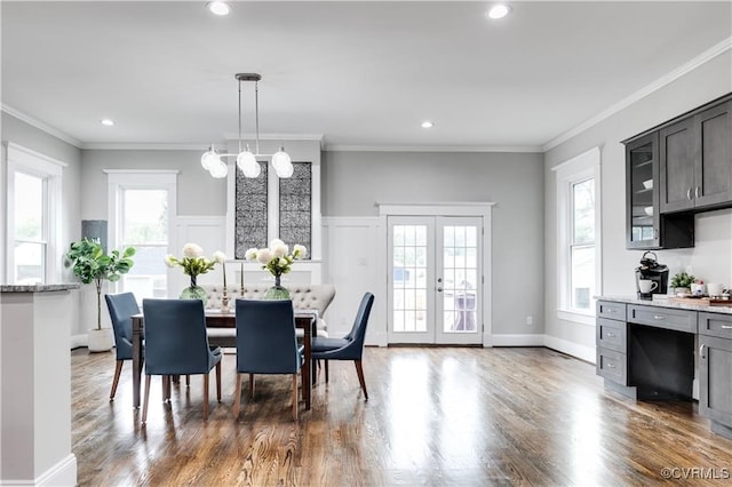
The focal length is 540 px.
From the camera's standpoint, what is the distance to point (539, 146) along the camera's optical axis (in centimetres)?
776

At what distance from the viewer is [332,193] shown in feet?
25.2

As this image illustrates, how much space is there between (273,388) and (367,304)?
4.04ft

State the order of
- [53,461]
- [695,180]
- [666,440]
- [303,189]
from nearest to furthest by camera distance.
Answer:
1. [53,461]
2. [666,440]
3. [695,180]
4. [303,189]

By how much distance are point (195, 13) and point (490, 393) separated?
381 centimetres

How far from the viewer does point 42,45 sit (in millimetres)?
4125

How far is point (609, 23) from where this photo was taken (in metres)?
3.75

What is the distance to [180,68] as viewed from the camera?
464 centimetres

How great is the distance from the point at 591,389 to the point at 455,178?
375 centimetres

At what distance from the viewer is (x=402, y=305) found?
7.71 meters

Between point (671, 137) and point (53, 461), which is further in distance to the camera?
point (671, 137)

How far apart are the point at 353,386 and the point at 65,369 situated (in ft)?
9.18

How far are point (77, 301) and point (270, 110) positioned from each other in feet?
13.0

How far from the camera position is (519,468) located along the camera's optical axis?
2.95 meters

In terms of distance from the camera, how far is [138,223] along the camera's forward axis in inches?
304

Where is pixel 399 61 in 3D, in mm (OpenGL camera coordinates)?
(281, 1522, -4465)

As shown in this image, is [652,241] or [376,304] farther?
[376,304]

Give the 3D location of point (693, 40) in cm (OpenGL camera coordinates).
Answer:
(248, 154, -405)

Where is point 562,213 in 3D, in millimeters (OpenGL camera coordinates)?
(2635, 407, -7191)

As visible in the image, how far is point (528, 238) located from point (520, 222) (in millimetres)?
260

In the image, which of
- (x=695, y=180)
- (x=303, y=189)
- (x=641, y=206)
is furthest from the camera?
(x=303, y=189)

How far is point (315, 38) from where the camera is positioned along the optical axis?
4.02 metres

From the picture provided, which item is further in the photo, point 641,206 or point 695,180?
point 641,206
